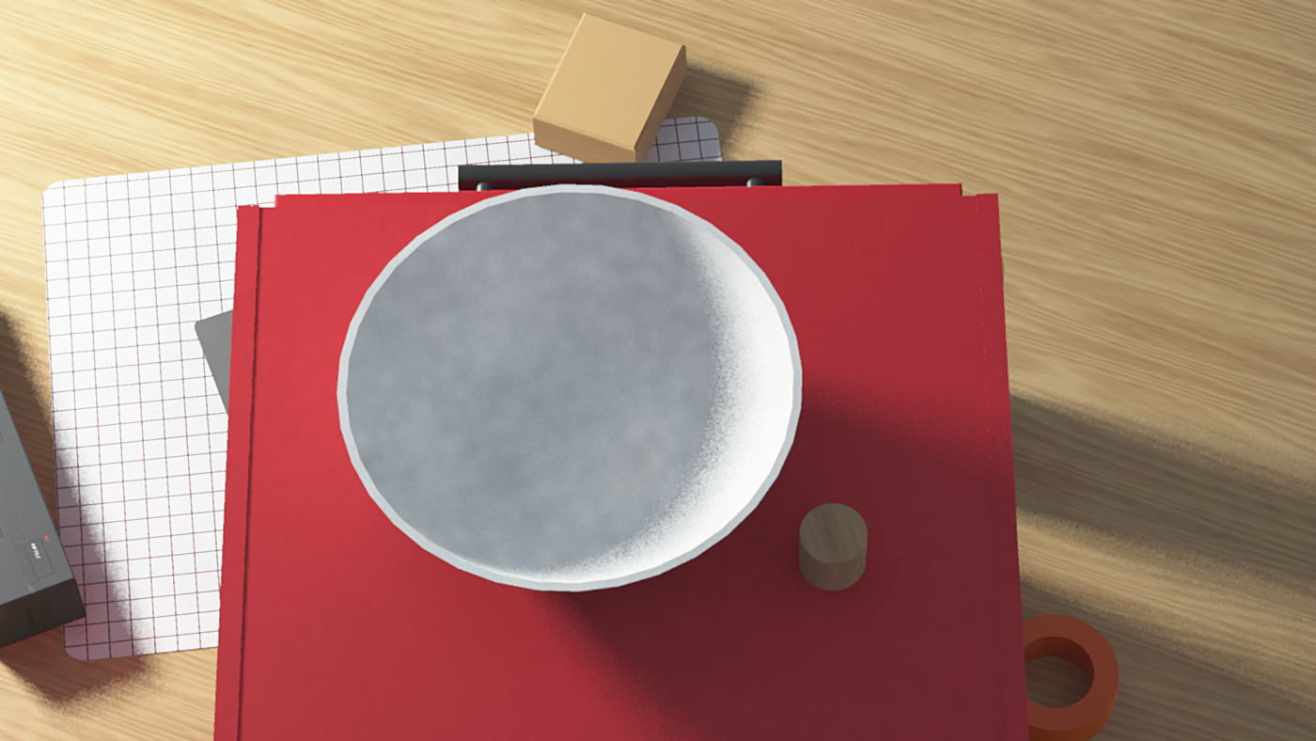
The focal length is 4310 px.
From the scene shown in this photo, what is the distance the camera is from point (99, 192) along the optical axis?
6.155ft

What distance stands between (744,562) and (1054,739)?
31.6 cm

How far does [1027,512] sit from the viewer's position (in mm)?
1793

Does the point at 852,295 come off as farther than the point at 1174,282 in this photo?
No

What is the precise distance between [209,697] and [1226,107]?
1.692 feet

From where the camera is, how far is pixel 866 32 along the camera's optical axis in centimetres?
191.1

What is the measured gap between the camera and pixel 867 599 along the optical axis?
4.753ft

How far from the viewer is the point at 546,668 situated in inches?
56.61

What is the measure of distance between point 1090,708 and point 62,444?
44.6cm

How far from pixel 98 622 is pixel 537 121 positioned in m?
0.291

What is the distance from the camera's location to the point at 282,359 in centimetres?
149.7

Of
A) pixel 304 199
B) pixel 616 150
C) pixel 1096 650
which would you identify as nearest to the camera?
pixel 304 199

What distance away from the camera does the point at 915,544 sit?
1458 millimetres

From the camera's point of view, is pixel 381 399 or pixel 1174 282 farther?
pixel 1174 282

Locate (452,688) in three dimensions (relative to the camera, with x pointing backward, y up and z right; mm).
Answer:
(-1435, -106, -68)

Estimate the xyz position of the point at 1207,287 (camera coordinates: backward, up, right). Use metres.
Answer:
(-1.845, 0.036, 0.235)

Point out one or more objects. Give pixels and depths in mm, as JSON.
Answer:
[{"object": "block", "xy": [609, 93], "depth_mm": 1868}]

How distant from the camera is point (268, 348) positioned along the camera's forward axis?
4.920ft
